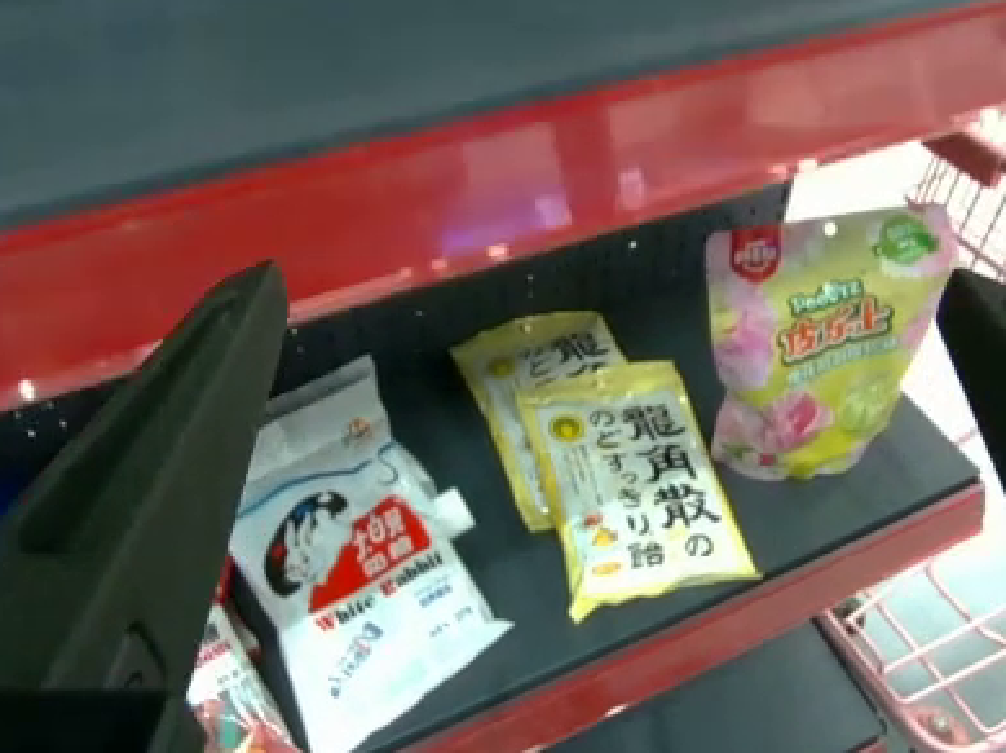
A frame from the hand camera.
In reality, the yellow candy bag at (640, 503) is 11.9 cm wide.
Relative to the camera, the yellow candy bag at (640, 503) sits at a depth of 59.9 cm.
